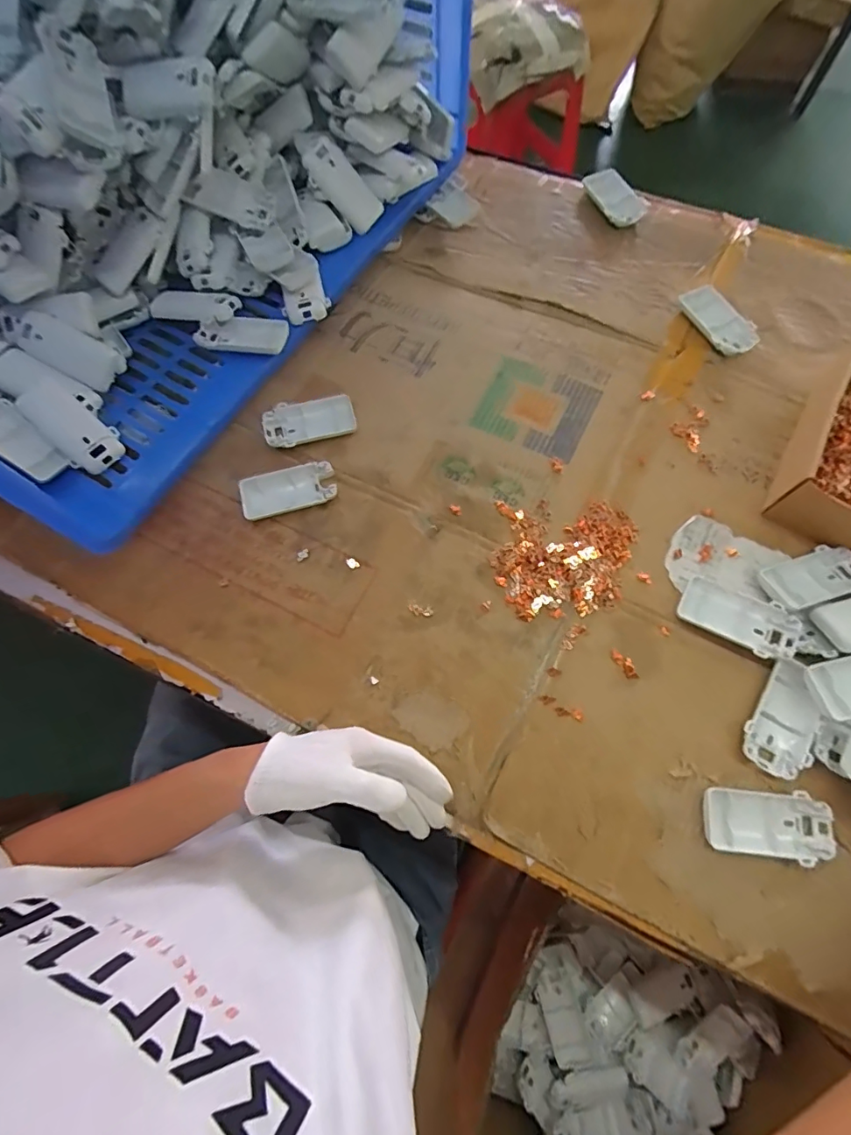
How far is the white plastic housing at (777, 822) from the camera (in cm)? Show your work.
Edges: (702, 824), (834, 832)
Real size ≈ 10.5 cm
Size in the image = √((834 − 702)² + (832 − 824)²) = 132 px
Focal length ≈ 500 px
Depth = focal length × real size / size in the image = 500 × 10.5 / 132 = 39.8 cm
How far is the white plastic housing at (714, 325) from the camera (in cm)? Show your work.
Edges: (688, 291), (748, 351)
Real size ≈ 9.6 cm
Size in the image = √((748 − 688)² + (351 − 291)²) = 85 px
Depth = focal length × real size / size in the image = 500 × 9.6 / 85 = 56.5 cm
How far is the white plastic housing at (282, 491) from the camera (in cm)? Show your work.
Edges: (239, 498), (334, 475)
Real size ≈ 9.9 cm
Size in the image = √((334 − 239)² + (498 − 475)²) = 98 px
Depth = focal length × real size / size in the image = 500 × 9.9 / 98 = 50.5 cm
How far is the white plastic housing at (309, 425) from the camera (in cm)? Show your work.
Edges: (262, 431), (354, 410)
Real size ≈ 10.1 cm
Size in the image = √((354 − 262)² + (431 − 410)²) = 94 px
Depth = focal length × real size / size in the image = 500 × 10.1 / 94 = 53.7 cm
